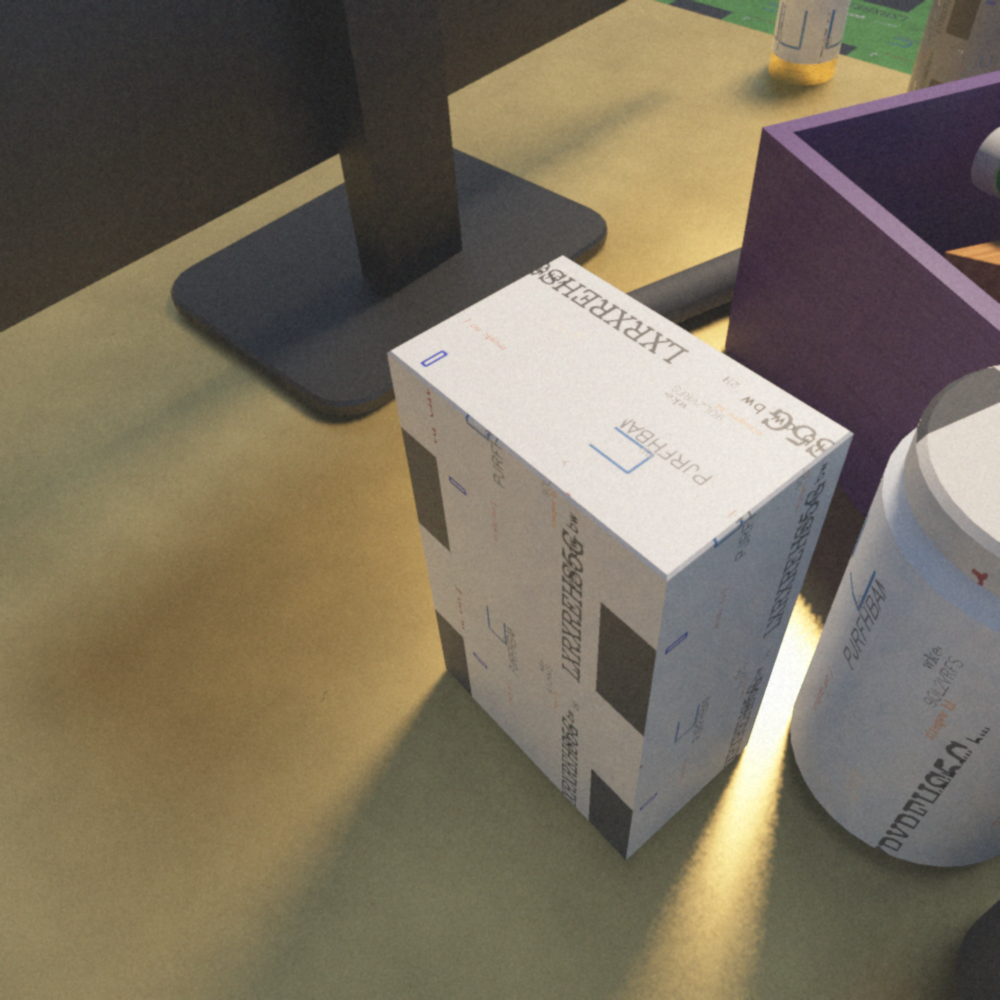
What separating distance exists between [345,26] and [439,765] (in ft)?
1.033

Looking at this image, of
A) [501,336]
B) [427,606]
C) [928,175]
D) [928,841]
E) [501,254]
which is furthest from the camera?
[501,254]

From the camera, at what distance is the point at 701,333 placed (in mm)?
488

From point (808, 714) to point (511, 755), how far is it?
106mm

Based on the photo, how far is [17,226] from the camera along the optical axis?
1.197ft

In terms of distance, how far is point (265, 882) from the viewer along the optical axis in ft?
1.021

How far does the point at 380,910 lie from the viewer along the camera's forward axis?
303mm

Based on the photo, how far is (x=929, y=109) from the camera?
15.82 inches

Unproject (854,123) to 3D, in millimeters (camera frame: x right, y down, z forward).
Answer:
(152, -162, 393)

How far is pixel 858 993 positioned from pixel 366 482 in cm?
27.8

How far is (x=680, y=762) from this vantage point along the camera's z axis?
0.282m

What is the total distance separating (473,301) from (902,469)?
0.305 metres

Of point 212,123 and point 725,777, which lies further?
point 212,123

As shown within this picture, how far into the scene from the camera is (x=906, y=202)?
0.437m

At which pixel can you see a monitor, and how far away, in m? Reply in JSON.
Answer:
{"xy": [248, 118], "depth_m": 0.417}

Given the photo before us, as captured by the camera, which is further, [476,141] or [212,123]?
[476,141]

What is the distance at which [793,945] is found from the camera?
0.951 ft

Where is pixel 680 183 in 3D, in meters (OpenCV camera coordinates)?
(0.115, -0.203, 0.586)
